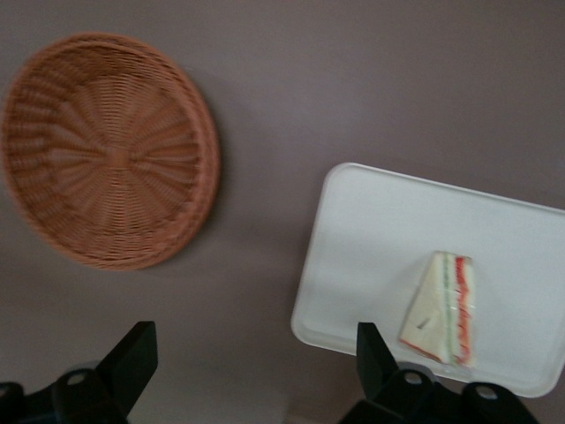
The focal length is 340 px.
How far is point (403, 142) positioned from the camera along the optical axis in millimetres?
447

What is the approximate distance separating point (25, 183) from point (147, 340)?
0.45 m

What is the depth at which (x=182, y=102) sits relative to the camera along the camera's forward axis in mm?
436

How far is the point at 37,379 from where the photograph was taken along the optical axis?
552 mm

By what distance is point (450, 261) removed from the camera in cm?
46.5

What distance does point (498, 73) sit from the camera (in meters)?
0.42

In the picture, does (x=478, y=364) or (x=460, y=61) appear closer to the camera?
(x=460, y=61)

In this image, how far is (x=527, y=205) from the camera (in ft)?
1.46

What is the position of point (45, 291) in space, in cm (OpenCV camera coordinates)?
(-37.0, 11.5, 52.6)

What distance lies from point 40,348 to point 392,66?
671mm

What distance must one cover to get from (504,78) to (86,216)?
58.8 centimetres

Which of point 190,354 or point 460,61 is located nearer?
point 460,61

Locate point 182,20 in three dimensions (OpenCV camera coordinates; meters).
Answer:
(-0.134, -0.255, 0.444)

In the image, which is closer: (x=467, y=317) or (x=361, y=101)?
(x=361, y=101)

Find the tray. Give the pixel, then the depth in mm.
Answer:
(371, 246), 472 mm

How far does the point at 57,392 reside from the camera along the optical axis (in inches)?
3.85

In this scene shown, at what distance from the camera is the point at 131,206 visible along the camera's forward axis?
479 mm

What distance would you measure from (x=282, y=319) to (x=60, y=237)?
0.33 metres
